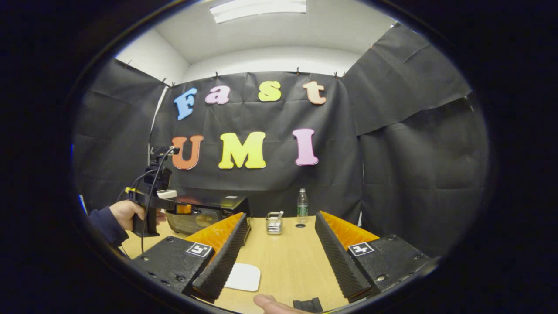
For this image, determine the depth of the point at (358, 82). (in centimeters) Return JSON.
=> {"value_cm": 86.7}
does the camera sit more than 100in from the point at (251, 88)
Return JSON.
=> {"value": false}
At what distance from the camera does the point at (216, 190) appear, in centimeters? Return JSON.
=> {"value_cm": 94.9}
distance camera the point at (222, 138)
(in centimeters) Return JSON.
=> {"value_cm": 102.2}
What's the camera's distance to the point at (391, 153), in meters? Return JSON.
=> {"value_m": 0.650}
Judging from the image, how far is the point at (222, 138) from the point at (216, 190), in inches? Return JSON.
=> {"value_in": 18.1}
